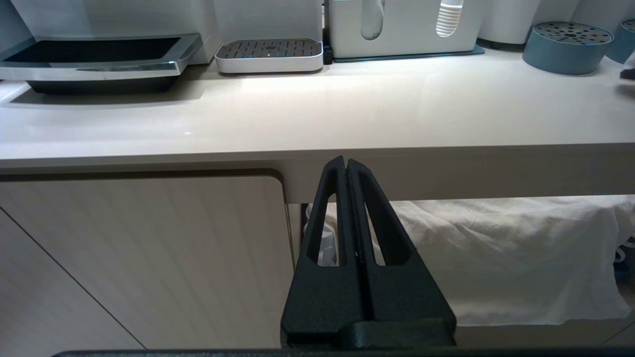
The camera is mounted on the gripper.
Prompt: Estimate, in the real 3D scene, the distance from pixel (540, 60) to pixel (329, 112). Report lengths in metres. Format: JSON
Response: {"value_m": 0.401}

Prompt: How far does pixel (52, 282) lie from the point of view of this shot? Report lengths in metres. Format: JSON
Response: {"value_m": 0.615}

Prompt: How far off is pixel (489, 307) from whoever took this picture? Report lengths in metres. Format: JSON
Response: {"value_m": 0.763}

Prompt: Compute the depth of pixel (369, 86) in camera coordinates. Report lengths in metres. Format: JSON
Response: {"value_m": 0.537}

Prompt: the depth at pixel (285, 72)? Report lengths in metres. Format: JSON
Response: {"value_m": 0.578}

